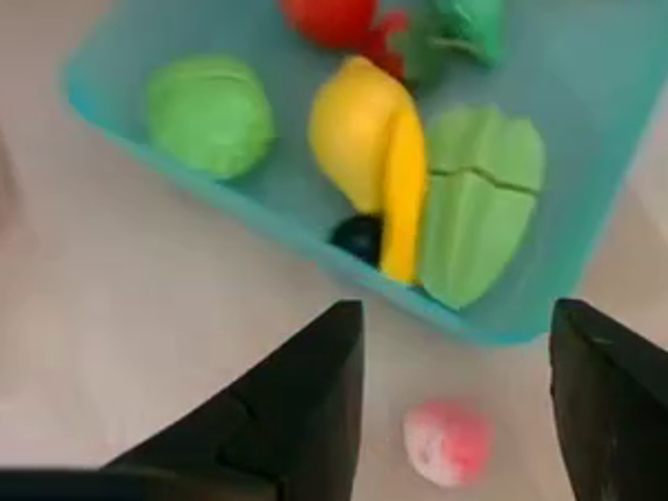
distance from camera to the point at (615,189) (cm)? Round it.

~29 cm

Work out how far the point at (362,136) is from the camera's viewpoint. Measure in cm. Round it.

~27 cm

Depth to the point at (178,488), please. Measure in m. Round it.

~0.04 m

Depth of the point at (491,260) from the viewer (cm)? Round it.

~26 cm

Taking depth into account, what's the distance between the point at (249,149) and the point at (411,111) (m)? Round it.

~0.06 m

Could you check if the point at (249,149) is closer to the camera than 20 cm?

no

